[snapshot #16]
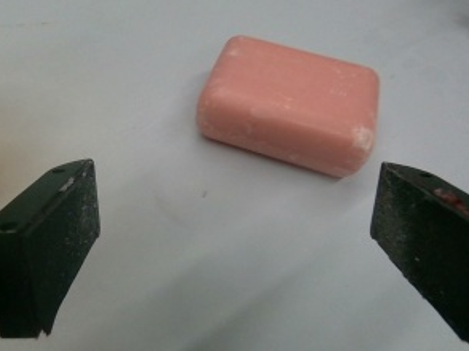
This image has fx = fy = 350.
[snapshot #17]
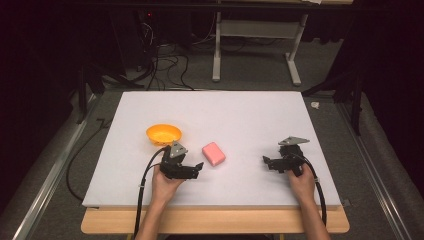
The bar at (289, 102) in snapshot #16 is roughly 0.07 meters across.
